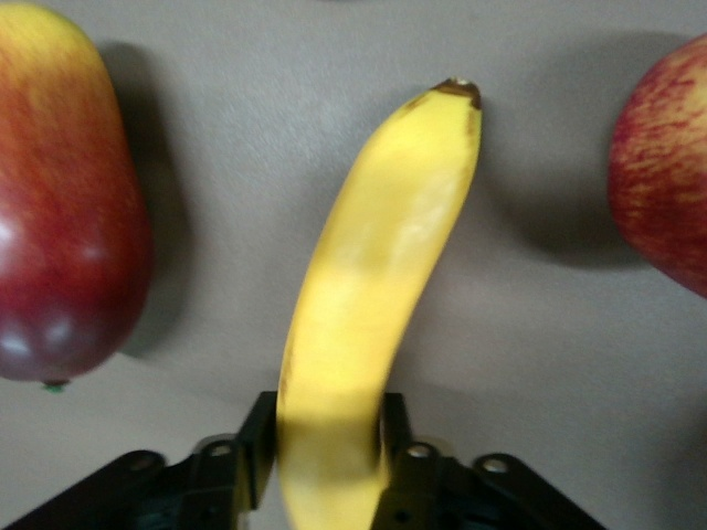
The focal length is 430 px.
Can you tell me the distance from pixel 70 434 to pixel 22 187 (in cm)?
13.9

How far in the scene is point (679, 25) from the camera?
0.418 feet

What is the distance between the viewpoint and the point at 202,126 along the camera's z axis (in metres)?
0.158

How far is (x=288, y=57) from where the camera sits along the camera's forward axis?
0.148 m

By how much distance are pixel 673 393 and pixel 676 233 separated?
3.41 inches

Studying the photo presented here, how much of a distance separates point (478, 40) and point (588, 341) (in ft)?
0.360

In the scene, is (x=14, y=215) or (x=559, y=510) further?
(x=14, y=215)

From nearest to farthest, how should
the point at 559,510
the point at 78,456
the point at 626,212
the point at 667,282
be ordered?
the point at 559,510 → the point at 626,212 → the point at 667,282 → the point at 78,456

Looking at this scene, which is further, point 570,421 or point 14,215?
point 570,421

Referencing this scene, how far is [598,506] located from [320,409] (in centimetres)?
12.2

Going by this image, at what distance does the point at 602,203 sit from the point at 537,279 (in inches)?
1.28

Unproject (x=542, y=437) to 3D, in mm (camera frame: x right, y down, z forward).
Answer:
(71, 64, 163)

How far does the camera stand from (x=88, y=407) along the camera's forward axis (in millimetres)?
196

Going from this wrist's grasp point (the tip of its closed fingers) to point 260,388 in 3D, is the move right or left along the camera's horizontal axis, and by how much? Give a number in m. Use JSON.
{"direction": "left", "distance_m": 0.030}

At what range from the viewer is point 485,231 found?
0.491 ft

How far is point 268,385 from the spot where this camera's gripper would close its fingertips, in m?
0.033

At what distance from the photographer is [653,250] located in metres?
0.107

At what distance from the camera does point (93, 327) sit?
0.446 ft

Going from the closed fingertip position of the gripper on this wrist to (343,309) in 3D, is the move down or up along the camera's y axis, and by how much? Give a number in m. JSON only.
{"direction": "up", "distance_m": 0.051}

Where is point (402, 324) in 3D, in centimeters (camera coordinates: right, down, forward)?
(1.4, 1.6, 13.0)

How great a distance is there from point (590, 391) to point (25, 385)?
246mm

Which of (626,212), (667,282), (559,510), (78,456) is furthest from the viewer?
(78,456)

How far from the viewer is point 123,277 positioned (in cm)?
13.7

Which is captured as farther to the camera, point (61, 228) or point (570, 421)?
point (570, 421)

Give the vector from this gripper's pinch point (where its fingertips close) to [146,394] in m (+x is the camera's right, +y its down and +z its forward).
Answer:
(-0.083, -0.007, 0.025)

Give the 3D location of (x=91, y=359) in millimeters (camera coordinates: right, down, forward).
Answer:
(-90, 30, 144)

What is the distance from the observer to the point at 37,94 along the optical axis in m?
0.120
